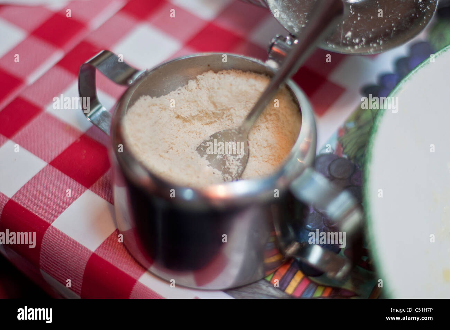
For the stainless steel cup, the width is thirteen centimetres.
